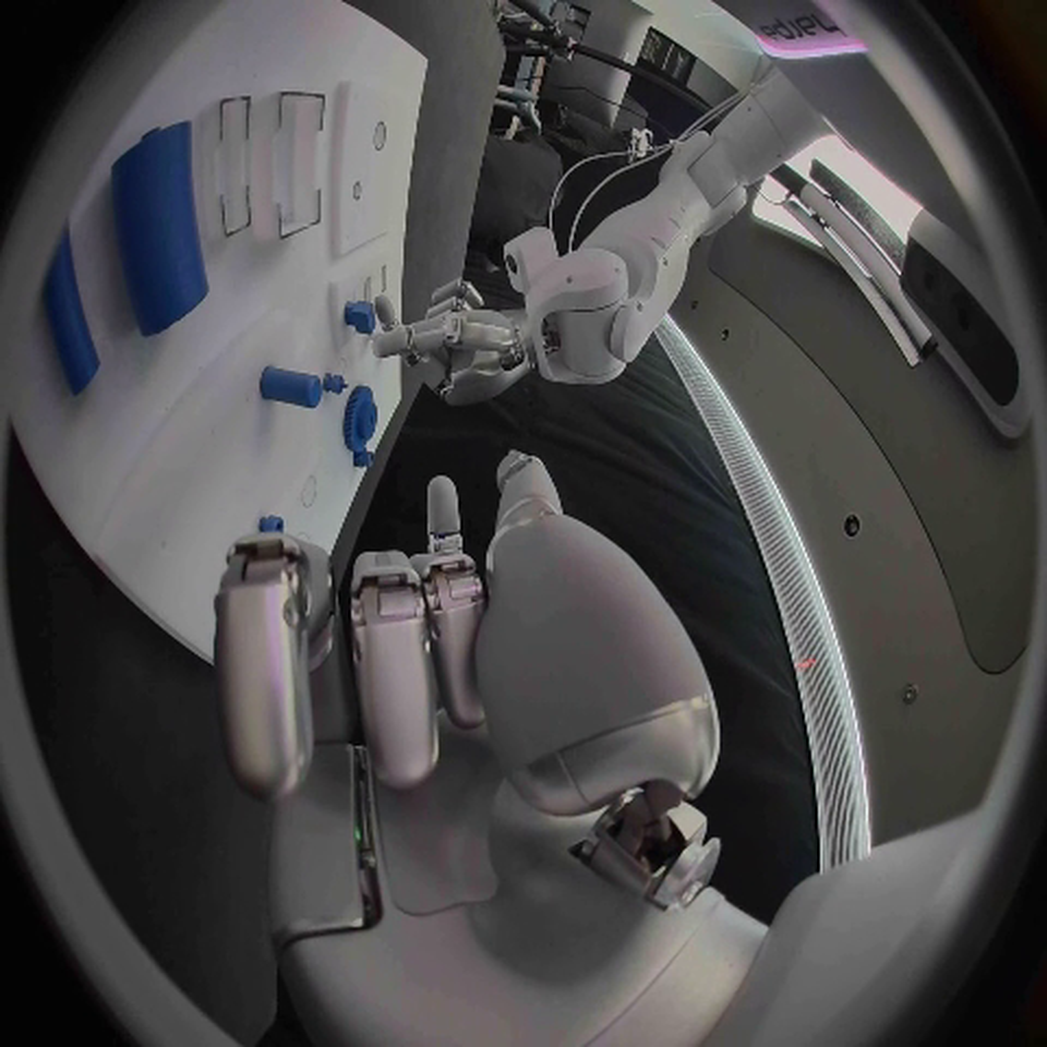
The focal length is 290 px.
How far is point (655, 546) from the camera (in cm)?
100.1
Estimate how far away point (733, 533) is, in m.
1.214
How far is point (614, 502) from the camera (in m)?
1.045
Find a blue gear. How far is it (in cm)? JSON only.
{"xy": [360, 415], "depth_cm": 28.2}
